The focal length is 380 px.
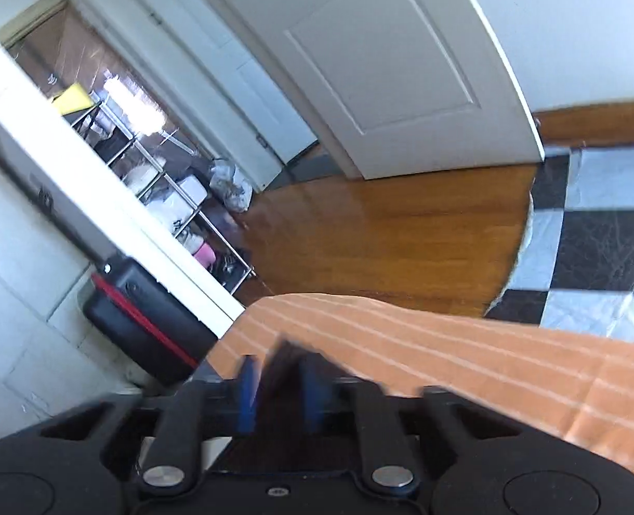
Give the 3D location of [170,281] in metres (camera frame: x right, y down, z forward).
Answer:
(-0.459, 0.074, 1.157)

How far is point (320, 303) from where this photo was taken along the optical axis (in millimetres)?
435

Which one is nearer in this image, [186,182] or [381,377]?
[381,377]

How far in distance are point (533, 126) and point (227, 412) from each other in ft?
3.80

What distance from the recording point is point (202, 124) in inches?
88.47

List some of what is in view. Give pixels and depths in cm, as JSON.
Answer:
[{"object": "white door", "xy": [386, 46], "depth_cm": 104.5}, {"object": "bed", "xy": [516, 373], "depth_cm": 24.1}, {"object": "checkered mat", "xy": [605, 238], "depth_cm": 70.8}]

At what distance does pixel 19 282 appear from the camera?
1332 millimetres

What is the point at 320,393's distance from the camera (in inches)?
3.73

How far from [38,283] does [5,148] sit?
0.63 meters

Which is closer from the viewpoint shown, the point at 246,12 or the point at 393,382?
the point at 393,382

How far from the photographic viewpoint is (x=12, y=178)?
1.35 meters

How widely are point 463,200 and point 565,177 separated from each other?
0.35 meters

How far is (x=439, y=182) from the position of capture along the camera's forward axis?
132.6 centimetres

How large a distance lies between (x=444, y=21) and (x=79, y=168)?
113.9cm

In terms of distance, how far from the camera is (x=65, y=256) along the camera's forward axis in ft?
4.95

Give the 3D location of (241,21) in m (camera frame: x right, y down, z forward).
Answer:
(-0.267, -0.921, 1.284)

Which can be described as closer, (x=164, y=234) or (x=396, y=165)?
(x=164, y=234)

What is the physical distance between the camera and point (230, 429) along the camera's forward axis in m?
0.09
